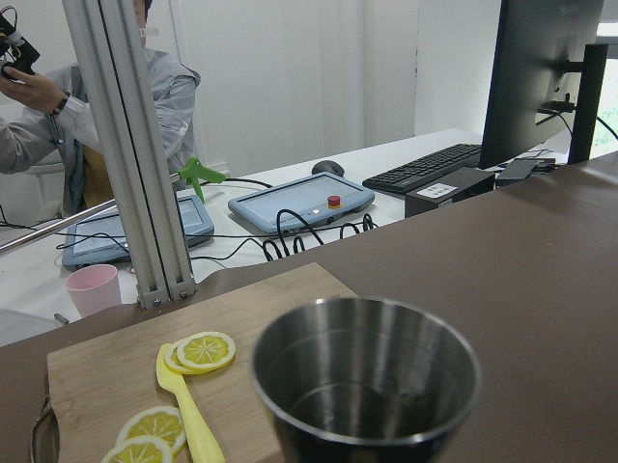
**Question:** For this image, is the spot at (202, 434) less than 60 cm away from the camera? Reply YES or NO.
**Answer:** YES.

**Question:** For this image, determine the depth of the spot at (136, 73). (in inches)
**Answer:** Maybe 17.9 in.

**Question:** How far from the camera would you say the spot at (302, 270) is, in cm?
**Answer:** The spot at (302, 270) sits about 59.3 cm away.

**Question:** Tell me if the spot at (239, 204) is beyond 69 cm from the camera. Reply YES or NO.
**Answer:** YES.

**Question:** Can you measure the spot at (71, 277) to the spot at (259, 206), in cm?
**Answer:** Best guess: 44.9 cm.

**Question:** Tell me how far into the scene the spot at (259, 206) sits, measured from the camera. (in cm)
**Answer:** About 104.3 cm from the camera.

